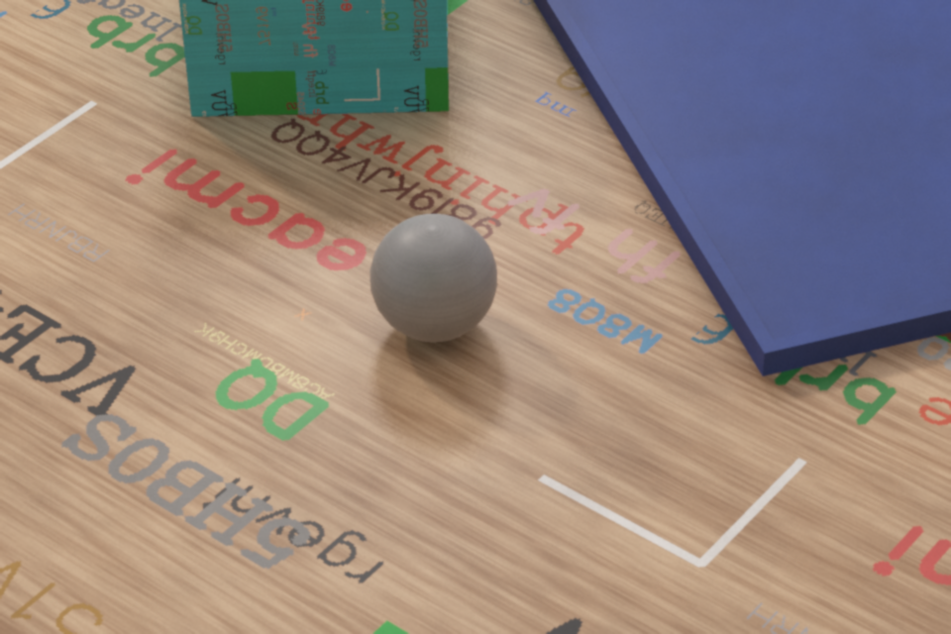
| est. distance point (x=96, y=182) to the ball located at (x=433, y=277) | 16.2 centimeters |
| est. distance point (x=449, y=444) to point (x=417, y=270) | 5.8 centimeters |
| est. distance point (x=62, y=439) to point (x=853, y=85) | 33.3 centimeters |
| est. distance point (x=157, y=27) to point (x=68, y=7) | 3.9 centimeters |
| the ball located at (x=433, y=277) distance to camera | 82.6 centimeters |
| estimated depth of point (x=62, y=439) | 82.2 centimeters |
